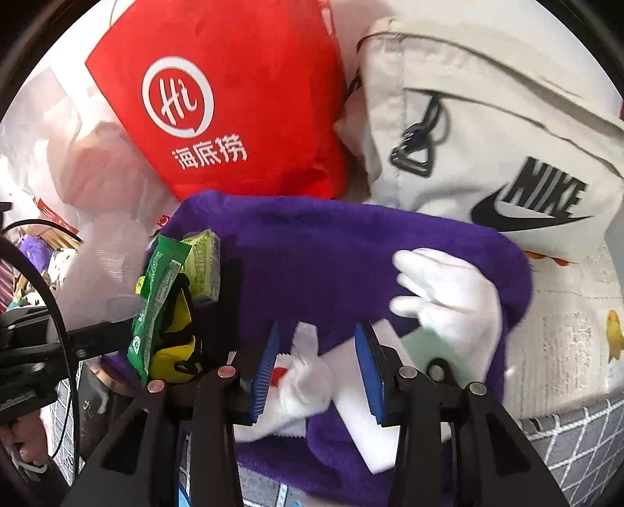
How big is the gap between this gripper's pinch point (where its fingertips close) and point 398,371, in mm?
59

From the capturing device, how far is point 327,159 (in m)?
0.190

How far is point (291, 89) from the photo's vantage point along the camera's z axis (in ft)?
0.430

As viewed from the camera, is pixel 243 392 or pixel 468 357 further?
pixel 468 357

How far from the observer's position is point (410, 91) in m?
0.130

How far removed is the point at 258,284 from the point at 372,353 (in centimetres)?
14.5

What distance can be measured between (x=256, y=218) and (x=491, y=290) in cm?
21.0

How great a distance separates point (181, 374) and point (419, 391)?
17.5cm

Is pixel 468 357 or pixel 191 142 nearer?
pixel 468 357

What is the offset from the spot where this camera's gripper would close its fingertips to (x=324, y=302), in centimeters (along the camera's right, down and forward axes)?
(0.5, -0.7, 6.0)

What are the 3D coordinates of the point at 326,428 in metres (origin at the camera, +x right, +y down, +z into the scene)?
(0.006, 0.110, 0.135)

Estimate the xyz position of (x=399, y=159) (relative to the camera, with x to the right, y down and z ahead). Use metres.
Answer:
(0.062, -0.080, 0.161)

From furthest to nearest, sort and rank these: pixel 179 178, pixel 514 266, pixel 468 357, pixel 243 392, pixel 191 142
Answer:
pixel 179 178 → pixel 191 142 → pixel 514 266 → pixel 468 357 → pixel 243 392

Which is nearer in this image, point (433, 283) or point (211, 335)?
point (433, 283)

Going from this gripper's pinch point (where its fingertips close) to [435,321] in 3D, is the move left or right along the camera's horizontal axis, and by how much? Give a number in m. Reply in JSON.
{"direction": "right", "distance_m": 0.068}

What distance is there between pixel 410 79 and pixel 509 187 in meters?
0.106

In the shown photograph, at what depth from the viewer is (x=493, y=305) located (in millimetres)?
102

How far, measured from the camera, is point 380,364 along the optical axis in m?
0.082

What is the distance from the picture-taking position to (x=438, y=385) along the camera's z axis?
0.239 feet

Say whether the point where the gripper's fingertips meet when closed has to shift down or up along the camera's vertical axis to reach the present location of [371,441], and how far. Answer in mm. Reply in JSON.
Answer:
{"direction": "down", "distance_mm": 59}

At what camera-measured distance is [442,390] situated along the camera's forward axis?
0.070 metres

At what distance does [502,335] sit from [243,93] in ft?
0.809

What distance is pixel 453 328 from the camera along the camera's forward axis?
11.6 centimetres

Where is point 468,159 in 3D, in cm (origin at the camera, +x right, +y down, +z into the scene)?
(10.7, -7.5, 13.3)

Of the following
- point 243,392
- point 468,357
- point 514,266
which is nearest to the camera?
point 243,392

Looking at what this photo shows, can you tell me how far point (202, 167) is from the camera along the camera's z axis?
0.698ft

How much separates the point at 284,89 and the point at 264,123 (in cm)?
3.3
